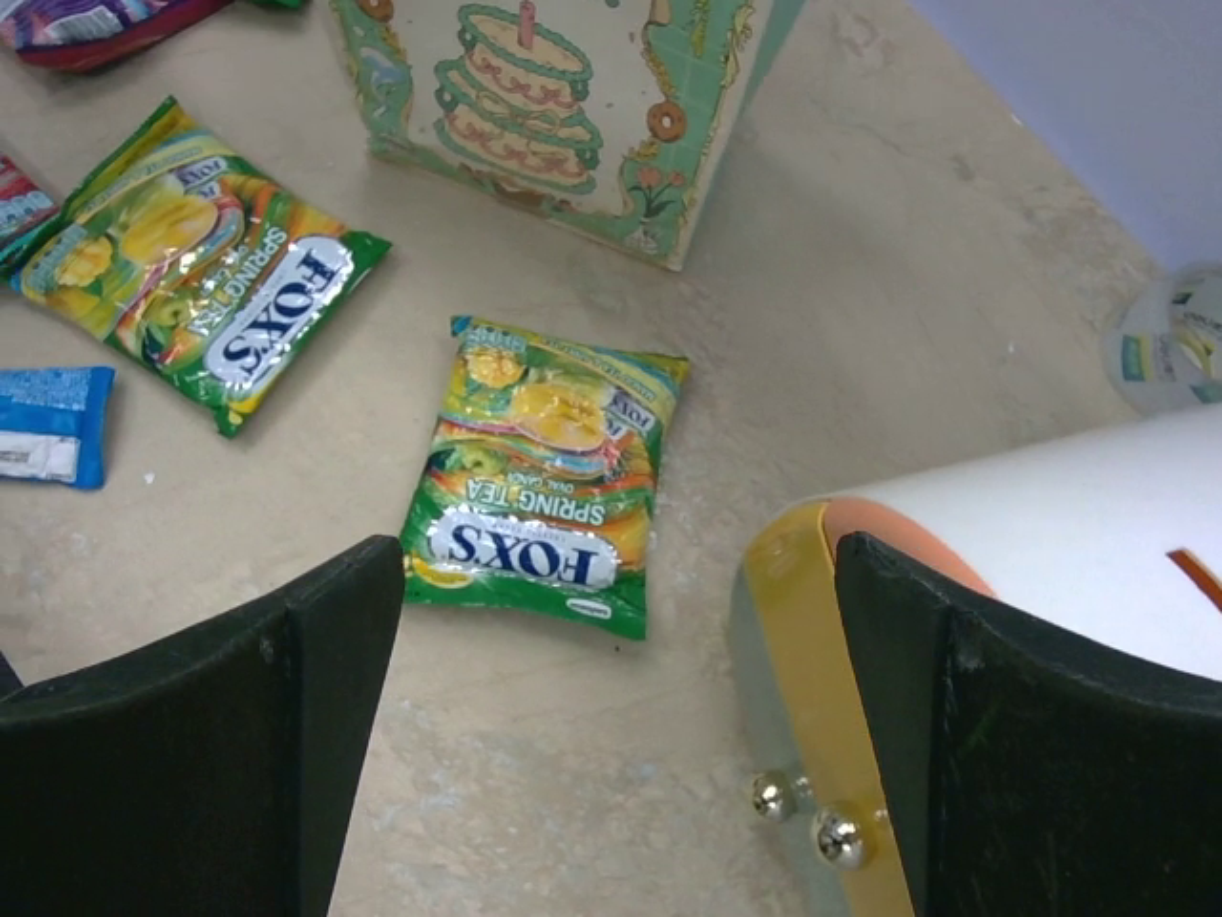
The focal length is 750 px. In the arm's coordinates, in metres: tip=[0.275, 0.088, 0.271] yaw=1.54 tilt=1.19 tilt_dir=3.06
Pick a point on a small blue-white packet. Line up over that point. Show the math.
Small blue-white packet: at (52, 409)
Spot straight below the gripper: (555, 639)
Gap right in the picture ≈ -0.258 m
Gap up in the picture ≈ 0.109 m
Picture right, in the arm's axes = (cos(yaw), sin(yaw)) = (cos(1.54), sin(1.54)) = (0.031, 1.000)
Picture up, in the arm's axes = (-sin(yaw), cos(yaw)) = (-1.000, 0.031)
Move = gap right * picture right + gap up * picture up = -0.258 * (0.031, 1.000) + 0.109 * (-1.000, 0.031) = (-0.117, -0.255) m
Goal = tip + move = (0.275, 0.088) + (-0.117, -0.255) = (0.158, -0.167) m
Length of the move = sqrt((-0.117)^2 + (-0.255)^2) = 0.281 m
Already lined up (within 0.02 m)? 0.281 >= 0.02, so no
